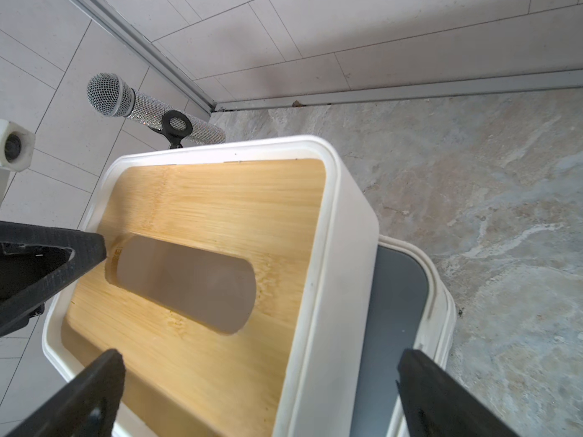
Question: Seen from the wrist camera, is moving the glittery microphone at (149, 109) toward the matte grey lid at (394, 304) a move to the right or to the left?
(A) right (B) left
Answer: (A)

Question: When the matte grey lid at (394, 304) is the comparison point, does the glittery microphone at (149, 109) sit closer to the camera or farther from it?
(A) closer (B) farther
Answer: (B)

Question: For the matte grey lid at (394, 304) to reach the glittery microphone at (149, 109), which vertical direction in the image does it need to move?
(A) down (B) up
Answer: (B)

